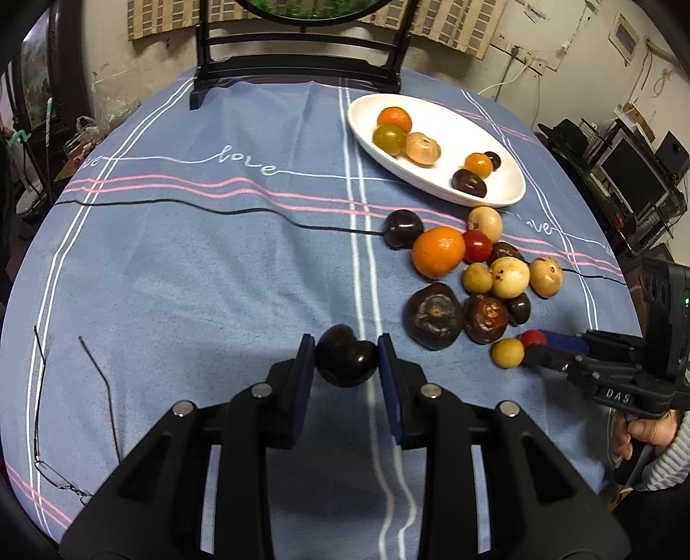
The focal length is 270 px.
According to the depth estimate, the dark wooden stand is 33.9 cm from the camera.
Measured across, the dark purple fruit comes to 3.0 cm.
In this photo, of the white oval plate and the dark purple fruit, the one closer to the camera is the dark purple fruit.
